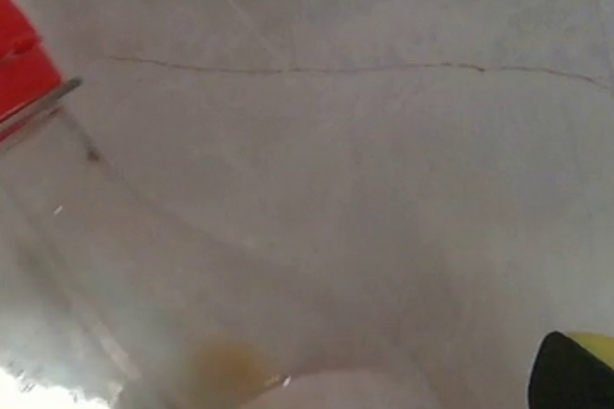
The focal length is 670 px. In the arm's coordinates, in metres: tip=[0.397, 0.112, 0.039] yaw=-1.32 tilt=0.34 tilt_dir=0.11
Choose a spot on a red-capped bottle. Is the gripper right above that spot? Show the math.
Red-capped bottle: pixel (4, 202)
Spot straight below the gripper: (219, 308)
Error right in the picture ≈ -0.034 m
Error up in the picture ≈ 0.020 m
Picture right, in the arm's axes = (cos(yaw), sin(yaw)) = (cos(-1.32), sin(-1.32)) = (0.248, -0.969)
Picture up, in the arm's axes = (-sin(yaw), cos(yaw)) = (0.969, 0.248)
Move = error right · picture right + error up · picture up = -0.034 · (0.248, -0.969) + 0.020 · (0.969, 0.248) = (0.011, 0.038) m
Target = tip + move = (0.397, 0.112) + (0.011, 0.038) = (0.408, 0.150) m
Length of the move = √(0.011² + 0.038²) = 0.040 m
Lined up (within 0.02 m)? 0.040 ≥ 0.02, so no
